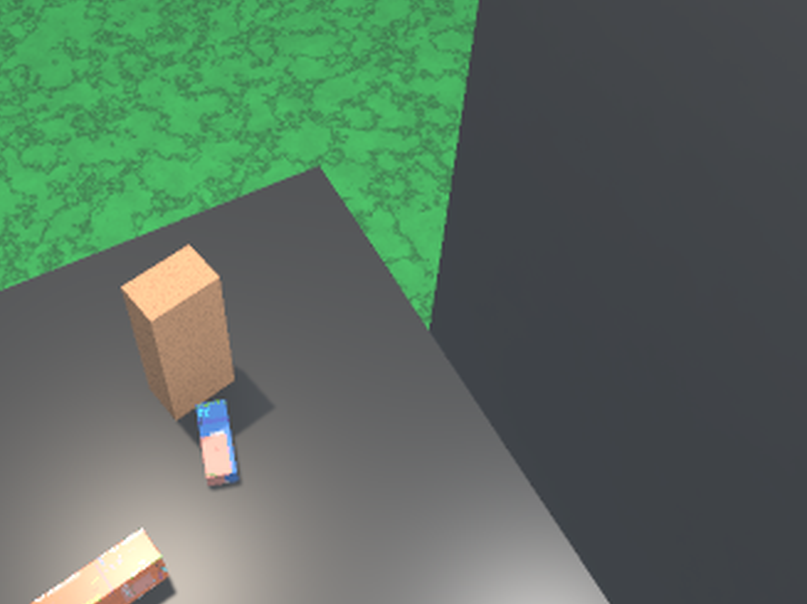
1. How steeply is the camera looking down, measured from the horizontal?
~57 deg
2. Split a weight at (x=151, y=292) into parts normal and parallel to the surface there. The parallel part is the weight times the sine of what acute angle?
~0 deg
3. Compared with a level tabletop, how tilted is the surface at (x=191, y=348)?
~90 deg
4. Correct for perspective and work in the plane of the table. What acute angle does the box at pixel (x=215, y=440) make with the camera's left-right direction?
~76 deg
